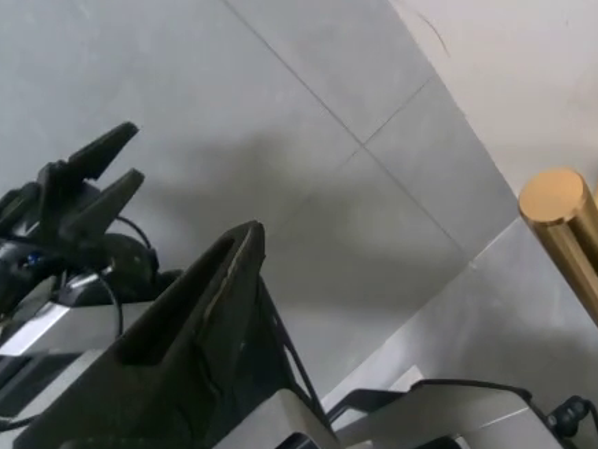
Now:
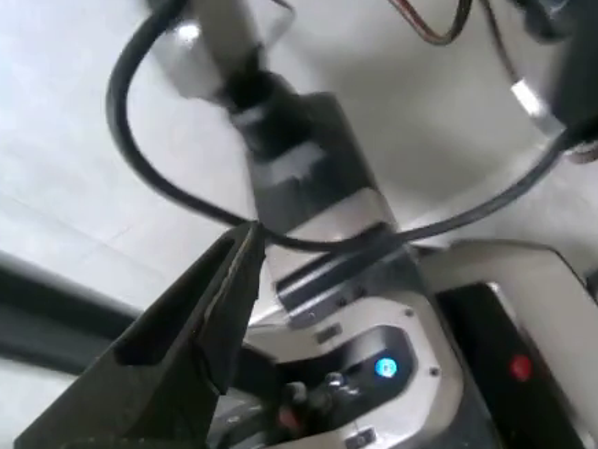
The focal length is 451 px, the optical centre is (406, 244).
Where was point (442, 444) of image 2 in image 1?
out of view
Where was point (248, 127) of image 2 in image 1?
hidden
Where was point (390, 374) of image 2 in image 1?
out of view
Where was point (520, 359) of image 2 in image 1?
out of view
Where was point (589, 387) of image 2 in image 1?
out of view
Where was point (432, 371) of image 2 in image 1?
out of view
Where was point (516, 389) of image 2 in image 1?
out of view
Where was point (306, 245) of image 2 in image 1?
out of view
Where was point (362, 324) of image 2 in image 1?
out of view
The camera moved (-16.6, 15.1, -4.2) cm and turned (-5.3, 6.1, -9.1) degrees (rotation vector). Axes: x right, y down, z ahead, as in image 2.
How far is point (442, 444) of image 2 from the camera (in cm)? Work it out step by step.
In image 1: out of view, so can't triangulate
Estimated depth ≈ 40.4 cm
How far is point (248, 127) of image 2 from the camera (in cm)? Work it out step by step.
In image 1: hidden, so can't triangulate
Estimated depth ≈ 52.6 cm
